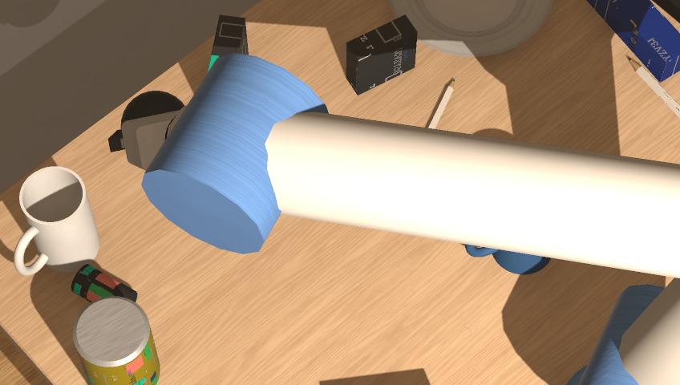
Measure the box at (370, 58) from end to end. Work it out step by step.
True span ≈ 8.6 cm
Opposite edges: (346, 71), (416, 37)
Span in pixels = √((416 − 346)² + (71 − 37)²) = 78 px
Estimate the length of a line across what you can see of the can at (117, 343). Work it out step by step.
True span ≈ 7.2 cm
Opposite edges: (77, 354), (151, 335)
Span in pixels = √((151 − 77)² + (354 − 335)²) = 76 px
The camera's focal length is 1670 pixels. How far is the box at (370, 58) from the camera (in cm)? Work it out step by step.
Distance from the camera = focal length × true span ÷ span in pixels = 1670 × 8.6 ÷ 78 = 184.1 cm
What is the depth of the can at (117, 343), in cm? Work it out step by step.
Distance from the camera = focal length × true span ÷ span in pixels = 1670 × 7.2 ÷ 76 = 158.2 cm
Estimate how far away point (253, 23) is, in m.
1.89
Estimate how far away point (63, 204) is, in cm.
174.8
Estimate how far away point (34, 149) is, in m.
2.30
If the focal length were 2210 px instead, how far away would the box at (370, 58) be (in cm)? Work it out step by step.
Distance from the camera = focal length × true span ÷ span in pixels = 2210 × 8.6 ÷ 78 = 243.7 cm
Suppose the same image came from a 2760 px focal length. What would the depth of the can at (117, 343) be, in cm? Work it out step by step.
Distance from the camera = focal length × true span ÷ span in pixels = 2760 × 7.2 ÷ 76 = 261.5 cm
